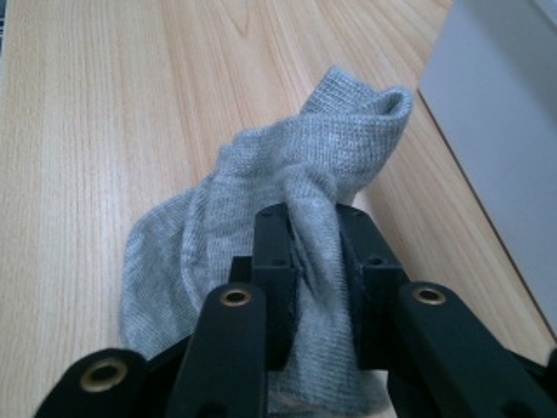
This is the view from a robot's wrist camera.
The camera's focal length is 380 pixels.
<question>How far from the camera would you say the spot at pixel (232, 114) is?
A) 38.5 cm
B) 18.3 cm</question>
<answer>B)</answer>
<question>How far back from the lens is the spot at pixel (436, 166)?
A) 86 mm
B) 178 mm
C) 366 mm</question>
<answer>B)</answer>
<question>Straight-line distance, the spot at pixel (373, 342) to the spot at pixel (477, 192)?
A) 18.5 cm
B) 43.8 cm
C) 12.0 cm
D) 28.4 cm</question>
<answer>C)</answer>
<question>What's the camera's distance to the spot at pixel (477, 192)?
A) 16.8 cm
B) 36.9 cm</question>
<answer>A)</answer>
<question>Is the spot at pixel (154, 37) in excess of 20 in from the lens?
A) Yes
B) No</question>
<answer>B)</answer>
